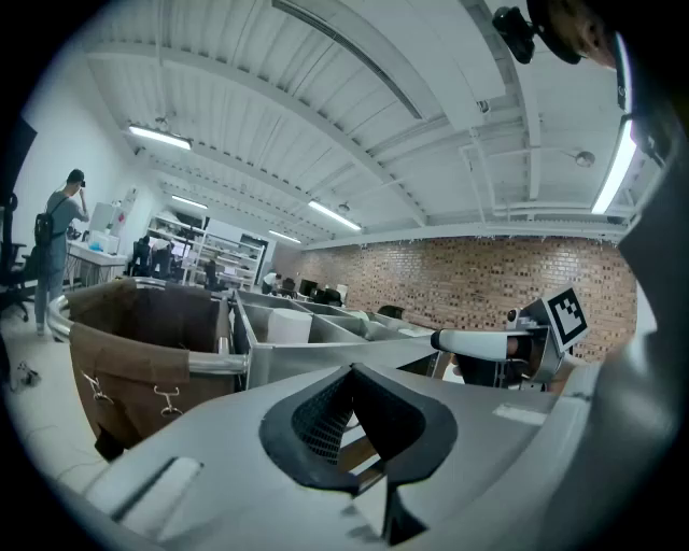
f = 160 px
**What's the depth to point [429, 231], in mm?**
2637 mm

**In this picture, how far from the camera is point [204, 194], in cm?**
320.1 cm

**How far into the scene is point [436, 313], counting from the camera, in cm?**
230.7 cm

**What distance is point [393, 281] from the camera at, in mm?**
2925 mm

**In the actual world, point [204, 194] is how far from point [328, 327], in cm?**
518.6 cm

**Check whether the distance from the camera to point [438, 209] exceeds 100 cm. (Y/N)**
Y

